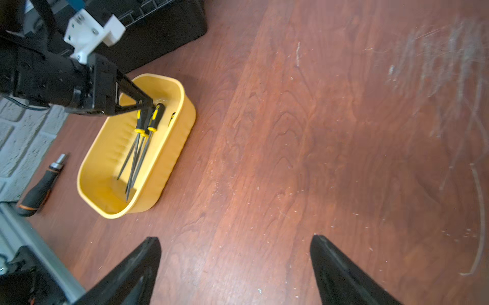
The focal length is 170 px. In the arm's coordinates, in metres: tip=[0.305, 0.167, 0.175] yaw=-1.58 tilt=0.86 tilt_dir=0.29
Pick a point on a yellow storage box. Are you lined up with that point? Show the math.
Yellow storage box: at (100, 189)
Where the gripper would land, going straight down: (275, 229)
Offset right in the picture ≈ -0.333 m
Offset up in the picture ≈ 0.059 m
Picture right, in the arm's axes = (cos(yaw), sin(yaw)) = (cos(-1.58), sin(-1.58)) = (-0.009, -1.000)
Picture up, in the arm's axes = (-sin(yaw), cos(yaw)) = (1.000, -0.009)
Move = offset right × picture right + offset up × picture up = -0.333 × (-0.009, -1.000) + 0.059 × (1.000, -0.009) = (0.062, 0.332) m
Goal = tip + move = (0.305, 0.167) + (0.062, 0.332) = (0.367, 0.499) m
Distance to move = √(0.062² + 0.332²) = 0.338 m
Lined up (within 0.02 m)? 0.338 ≥ 0.02, so no
